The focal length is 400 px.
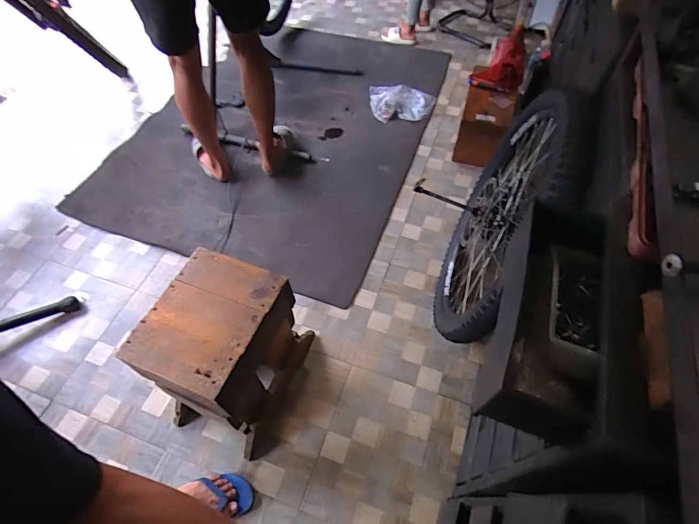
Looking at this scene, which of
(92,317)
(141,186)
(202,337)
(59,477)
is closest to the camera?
(59,477)

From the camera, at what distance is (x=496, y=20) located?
7.290 ft

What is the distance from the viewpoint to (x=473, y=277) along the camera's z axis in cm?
114.0

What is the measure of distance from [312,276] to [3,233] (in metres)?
1.21

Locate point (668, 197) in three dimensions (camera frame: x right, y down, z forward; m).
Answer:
(0.337, -0.068, 0.420)

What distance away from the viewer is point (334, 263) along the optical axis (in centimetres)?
143.7

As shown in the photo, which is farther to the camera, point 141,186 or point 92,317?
point 141,186

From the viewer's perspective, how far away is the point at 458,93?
78.21 inches

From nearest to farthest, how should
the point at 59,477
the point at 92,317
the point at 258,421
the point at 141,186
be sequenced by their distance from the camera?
the point at 59,477
the point at 258,421
the point at 92,317
the point at 141,186

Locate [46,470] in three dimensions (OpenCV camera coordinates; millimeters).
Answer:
(-192, 132, 252)

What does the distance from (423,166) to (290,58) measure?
1.06 metres

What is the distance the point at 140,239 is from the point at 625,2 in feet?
5.16

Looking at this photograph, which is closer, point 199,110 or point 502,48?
point 199,110

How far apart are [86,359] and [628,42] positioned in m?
1.60

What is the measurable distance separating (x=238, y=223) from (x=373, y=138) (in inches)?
28.68

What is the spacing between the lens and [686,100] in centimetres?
49.4

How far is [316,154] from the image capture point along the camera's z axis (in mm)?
1751

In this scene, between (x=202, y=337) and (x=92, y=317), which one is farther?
(x=92, y=317)

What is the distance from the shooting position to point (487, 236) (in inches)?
43.39

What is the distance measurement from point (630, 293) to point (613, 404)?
0.471 ft

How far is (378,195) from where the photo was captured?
163.0 centimetres

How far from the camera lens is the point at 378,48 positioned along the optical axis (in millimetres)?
2204

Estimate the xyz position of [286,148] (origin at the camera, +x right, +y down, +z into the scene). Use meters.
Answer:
(-0.265, -0.475, 1.672)
